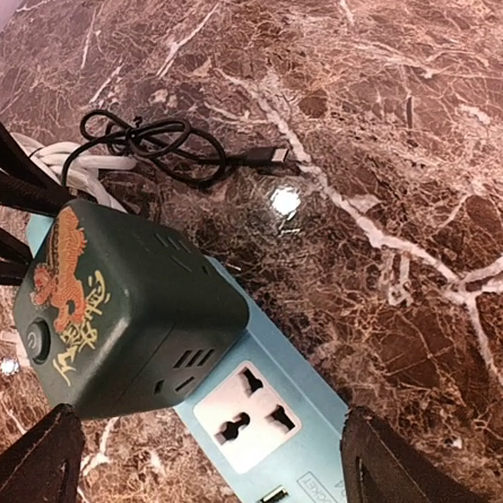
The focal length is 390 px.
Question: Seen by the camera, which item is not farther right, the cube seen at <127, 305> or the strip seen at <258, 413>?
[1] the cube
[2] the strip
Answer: 1

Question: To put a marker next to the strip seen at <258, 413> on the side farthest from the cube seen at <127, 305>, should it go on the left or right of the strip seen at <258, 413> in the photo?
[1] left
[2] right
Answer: 2

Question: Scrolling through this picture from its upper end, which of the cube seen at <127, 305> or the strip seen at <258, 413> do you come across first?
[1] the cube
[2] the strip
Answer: 1

